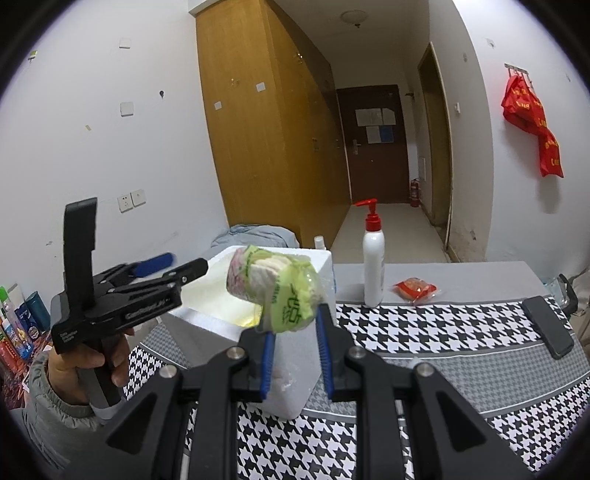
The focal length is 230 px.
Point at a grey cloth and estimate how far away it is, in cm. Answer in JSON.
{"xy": [261, 235], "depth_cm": 151.6}
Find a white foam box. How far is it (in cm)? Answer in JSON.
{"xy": [210, 319], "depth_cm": 20.1}
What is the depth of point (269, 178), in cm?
146.4
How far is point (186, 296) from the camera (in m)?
0.270
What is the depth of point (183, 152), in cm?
125.2
